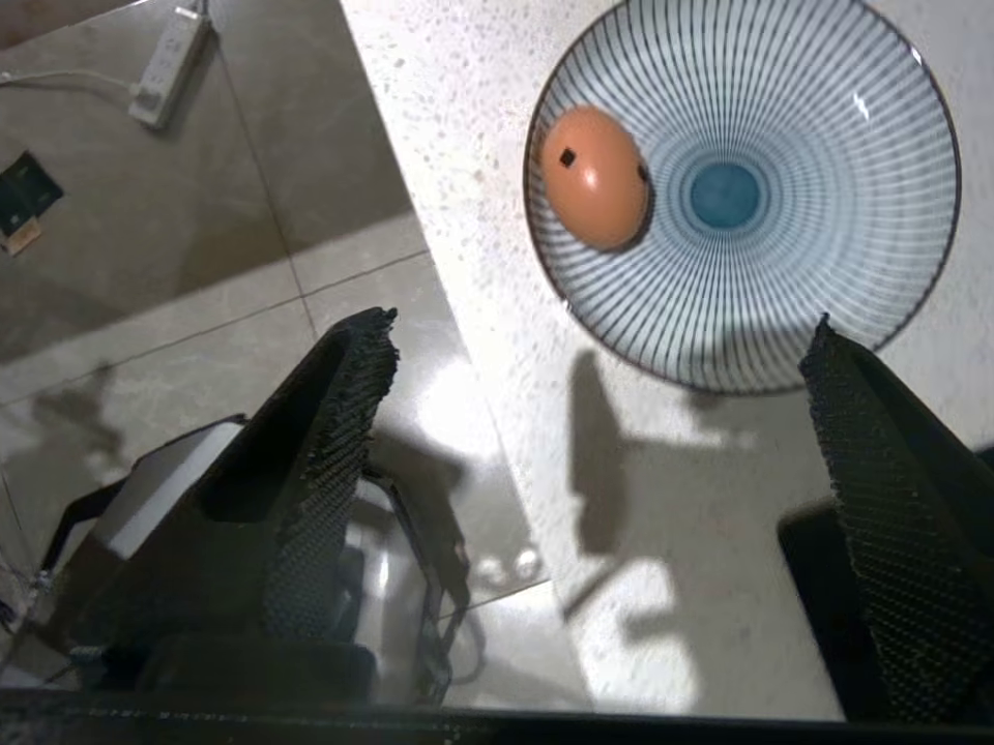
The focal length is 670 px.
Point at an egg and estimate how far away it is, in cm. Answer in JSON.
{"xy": [592, 178], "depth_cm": 26.1}
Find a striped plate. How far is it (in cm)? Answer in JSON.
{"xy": [864, 92], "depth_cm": 28.5}
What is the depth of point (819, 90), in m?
0.29
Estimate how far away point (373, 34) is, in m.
0.31
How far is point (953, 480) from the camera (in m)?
0.09
